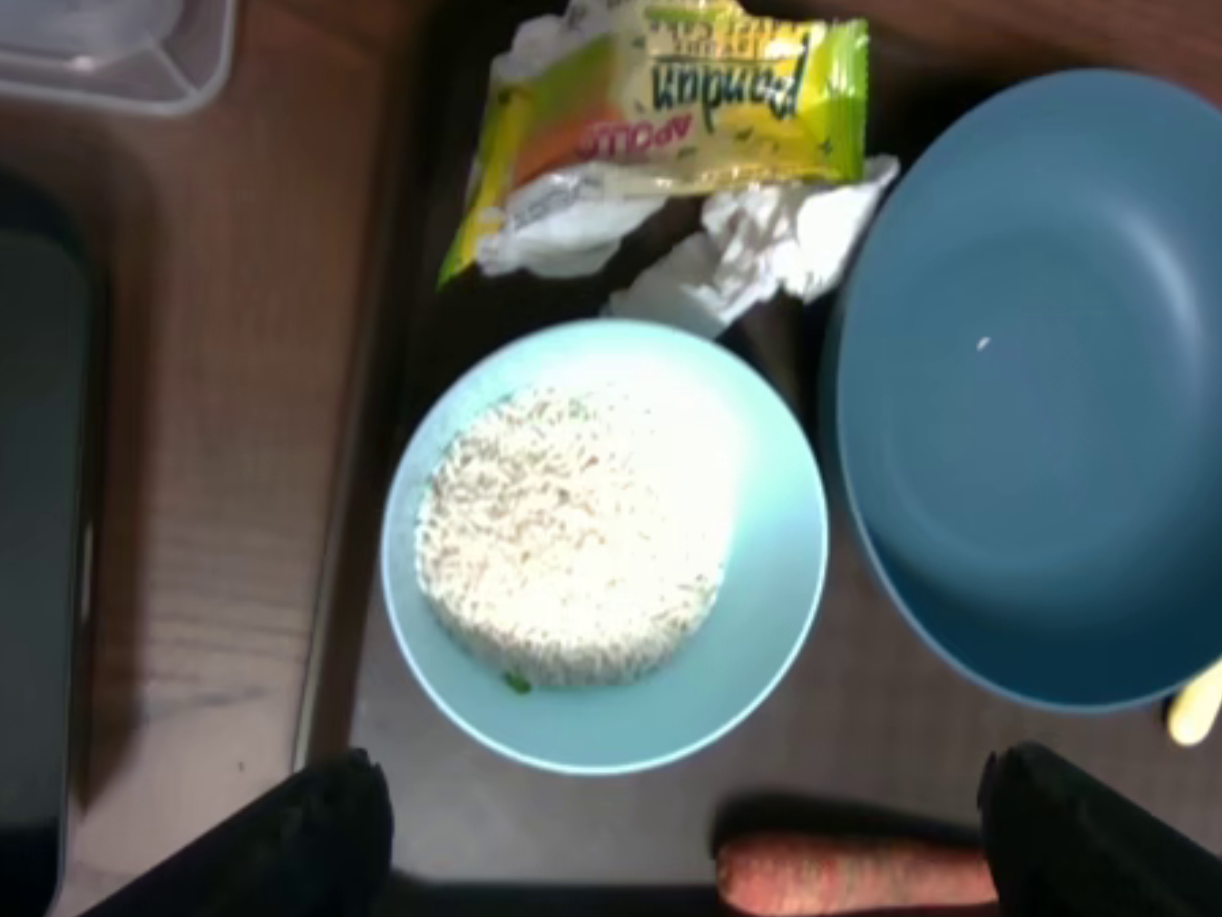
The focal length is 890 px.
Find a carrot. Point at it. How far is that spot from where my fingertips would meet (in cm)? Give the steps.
Where the fingertips would meet: pixel (670, 793), depth: about 9.5 cm
Carrot: pixel (790, 874), depth: about 28.3 cm
Forward = object depth - fingertip depth = 28.3 - 9.5 = 18.8 cm
Right of the fingertips: about 3.7 cm
Down from the fingertips: about 9.3 cm
Total distance = sqrt(forward^2 + right^2 + down^2) = sqrt(18.8^2 + 3.7^2 + 9.3^2) = 21.3 cm
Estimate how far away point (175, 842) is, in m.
0.247
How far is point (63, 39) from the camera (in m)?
0.223
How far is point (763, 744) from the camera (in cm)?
30.0
